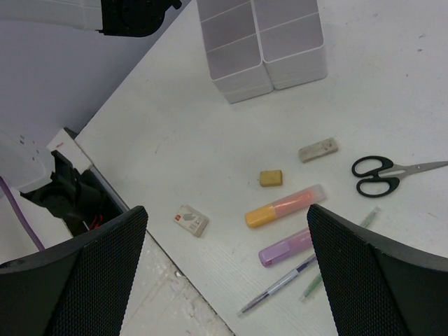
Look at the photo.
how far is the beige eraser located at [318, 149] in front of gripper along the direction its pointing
0.203 m
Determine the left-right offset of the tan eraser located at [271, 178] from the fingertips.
0.064 m right
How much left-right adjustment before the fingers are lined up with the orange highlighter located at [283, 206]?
0.078 m right
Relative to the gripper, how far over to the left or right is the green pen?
0.108 m right
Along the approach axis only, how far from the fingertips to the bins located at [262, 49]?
0.344 m
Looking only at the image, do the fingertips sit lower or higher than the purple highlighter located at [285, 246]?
higher
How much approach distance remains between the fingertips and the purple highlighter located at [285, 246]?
0.076 m
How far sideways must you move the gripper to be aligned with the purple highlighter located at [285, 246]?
0.076 m right
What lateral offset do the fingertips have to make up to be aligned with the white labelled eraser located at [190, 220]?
0.061 m left
